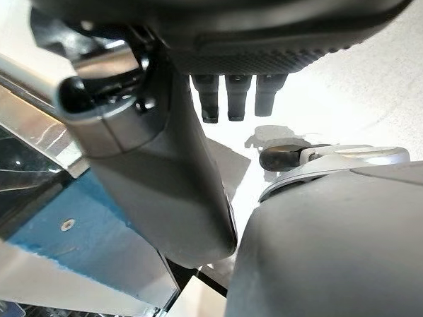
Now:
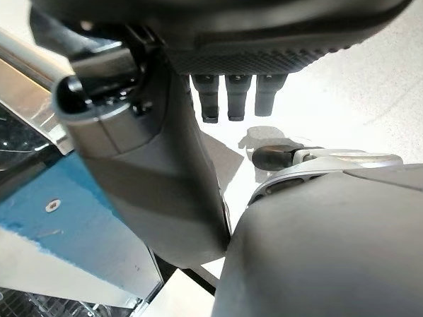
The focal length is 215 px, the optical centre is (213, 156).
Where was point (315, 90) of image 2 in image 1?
[316, 86]
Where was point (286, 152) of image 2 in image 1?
[292, 152]
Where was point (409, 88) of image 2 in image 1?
[414, 77]
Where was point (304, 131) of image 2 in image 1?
[309, 129]
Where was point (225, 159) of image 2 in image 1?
[232, 164]
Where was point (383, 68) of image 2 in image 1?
[385, 58]
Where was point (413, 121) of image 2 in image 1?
[421, 110]
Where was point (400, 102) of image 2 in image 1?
[406, 91]
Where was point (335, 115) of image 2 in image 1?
[340, 110]
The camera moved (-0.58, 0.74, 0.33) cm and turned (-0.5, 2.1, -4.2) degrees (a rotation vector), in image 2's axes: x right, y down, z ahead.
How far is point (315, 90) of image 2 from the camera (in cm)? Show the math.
Match in image 1: (316, 86)
Lens distortion: small
Corrected for the turn = (316, 86) rotated by (0.5, -2.1, 4.2) degrees = (312, 92)
Disparity in x = 312 - 315 = -3 px, too small to triangulate
Depth by eye: about 58.7 cm
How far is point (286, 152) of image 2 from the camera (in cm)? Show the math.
Match in image 1: (292, 152)
Lens distortion: small
Corrected for the turn = (292, 152) rotated by (0.5, -2.1, 4.2) degrees = (283, 156)
Disparity in y = 156 - 152 = 4 px, too small to triangulate
Depth by eye: about 56.4 cm
